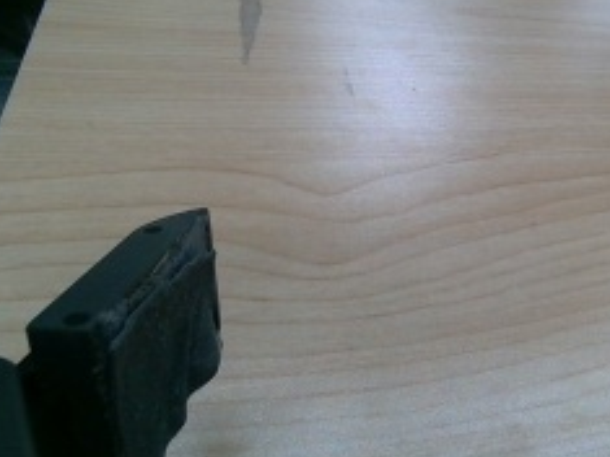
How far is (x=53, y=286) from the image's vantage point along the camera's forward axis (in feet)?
0.451

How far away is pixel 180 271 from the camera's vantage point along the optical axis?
84 mm

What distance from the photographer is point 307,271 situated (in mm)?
142

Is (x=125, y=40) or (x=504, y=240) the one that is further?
(x=125, y=40)

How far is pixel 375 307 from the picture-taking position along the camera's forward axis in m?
0.135

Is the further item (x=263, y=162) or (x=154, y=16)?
(x=154, y=16)

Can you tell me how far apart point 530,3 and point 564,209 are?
0.430 feet

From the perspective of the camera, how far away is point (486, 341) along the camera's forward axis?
0.130 m

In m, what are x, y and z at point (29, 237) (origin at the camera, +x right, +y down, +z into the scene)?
(-0.066, 0.002, 0.147)

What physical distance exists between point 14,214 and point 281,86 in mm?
88

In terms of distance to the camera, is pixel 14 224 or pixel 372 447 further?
pixel 14 224

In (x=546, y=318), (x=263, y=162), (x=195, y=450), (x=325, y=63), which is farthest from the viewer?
(x=325, y=63)

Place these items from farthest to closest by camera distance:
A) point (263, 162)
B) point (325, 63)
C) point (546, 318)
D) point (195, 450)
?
point (325, 63)
point (263, 162)
point (546, 318)
point (195, 450)

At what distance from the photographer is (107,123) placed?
6.92 inches

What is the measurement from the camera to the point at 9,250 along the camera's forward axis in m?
0.144

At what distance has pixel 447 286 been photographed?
0.140 meters

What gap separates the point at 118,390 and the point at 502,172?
0.136 meters

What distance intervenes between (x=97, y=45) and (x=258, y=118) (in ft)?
0.214

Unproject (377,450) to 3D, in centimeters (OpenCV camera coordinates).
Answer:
(1.5, 4.5, 11.3)

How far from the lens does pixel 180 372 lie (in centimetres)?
8.5

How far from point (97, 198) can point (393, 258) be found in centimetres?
7.9

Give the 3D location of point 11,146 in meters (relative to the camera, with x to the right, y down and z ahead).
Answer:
(-0.079, -0.022, 0.167)
